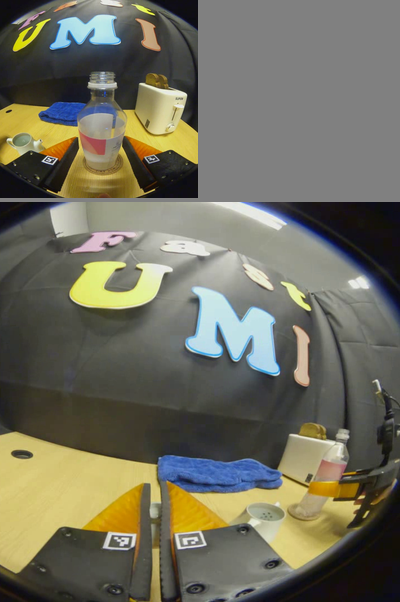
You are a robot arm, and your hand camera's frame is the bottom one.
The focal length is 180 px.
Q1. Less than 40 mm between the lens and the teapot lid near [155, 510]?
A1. No.

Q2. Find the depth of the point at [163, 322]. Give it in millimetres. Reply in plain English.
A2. The distance between the camera and the point at [163, 322] comes out to 498 mm.

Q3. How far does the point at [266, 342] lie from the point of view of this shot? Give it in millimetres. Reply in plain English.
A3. The point at [266, 342] is at a depth of 628 mm.

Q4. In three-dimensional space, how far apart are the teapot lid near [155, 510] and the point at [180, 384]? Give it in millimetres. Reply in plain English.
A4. Going straight from the teapot lid near [155, 510] to the point at [180, 384] covers 447 mm.

